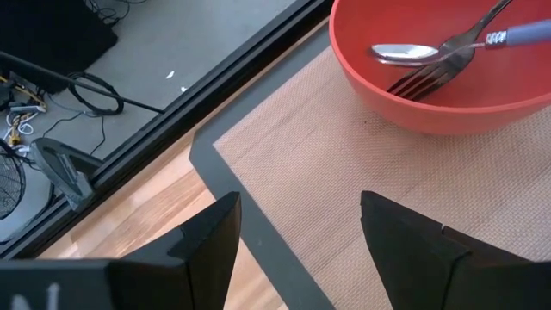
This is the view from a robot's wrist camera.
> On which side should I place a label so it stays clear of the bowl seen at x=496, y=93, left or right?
left
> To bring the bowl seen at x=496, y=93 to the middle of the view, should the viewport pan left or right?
right
